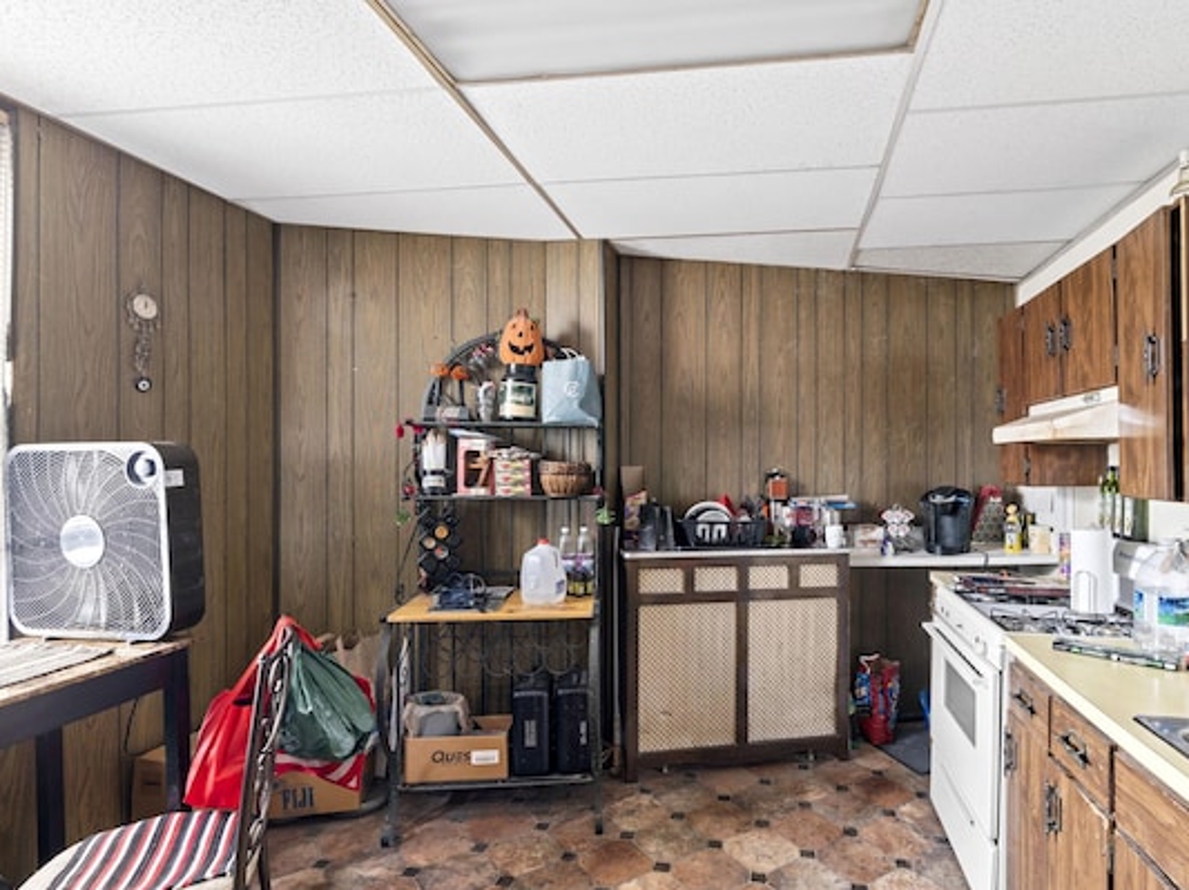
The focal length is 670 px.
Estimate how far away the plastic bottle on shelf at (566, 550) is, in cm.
281.4
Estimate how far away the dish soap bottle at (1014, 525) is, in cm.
326.1
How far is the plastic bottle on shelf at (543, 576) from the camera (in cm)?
270.9
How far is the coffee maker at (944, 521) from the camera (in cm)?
317.4
